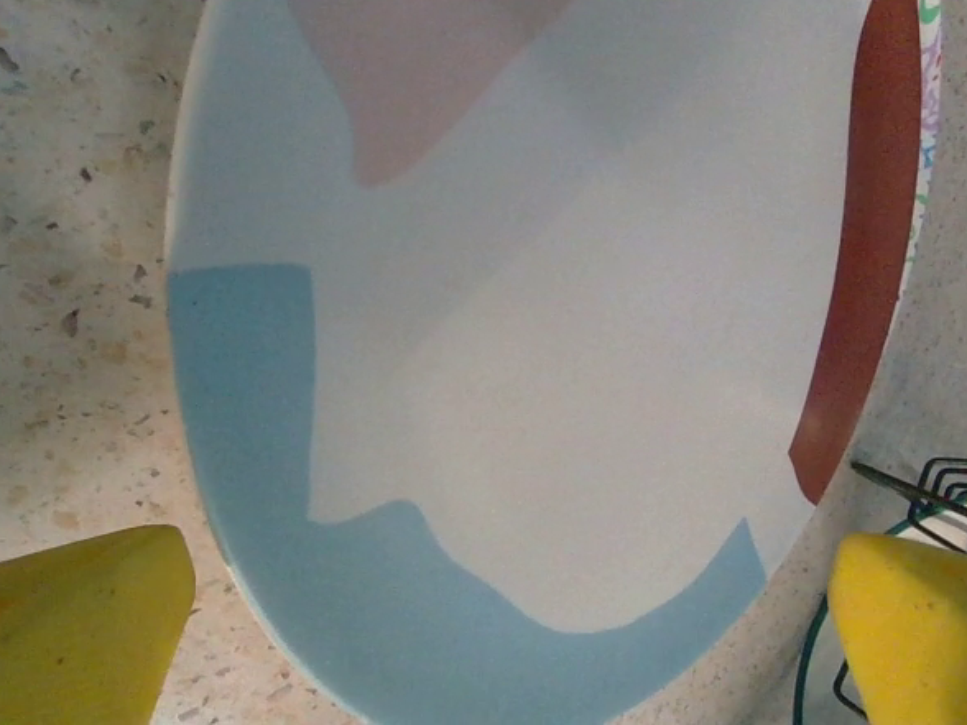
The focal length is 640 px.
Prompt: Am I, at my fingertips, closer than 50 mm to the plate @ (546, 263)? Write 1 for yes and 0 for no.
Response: 0

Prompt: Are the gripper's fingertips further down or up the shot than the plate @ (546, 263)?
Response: down

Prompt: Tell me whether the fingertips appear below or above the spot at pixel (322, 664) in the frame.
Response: above

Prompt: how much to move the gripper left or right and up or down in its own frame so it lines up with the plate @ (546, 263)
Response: right: 8 mm, up: 21 mm

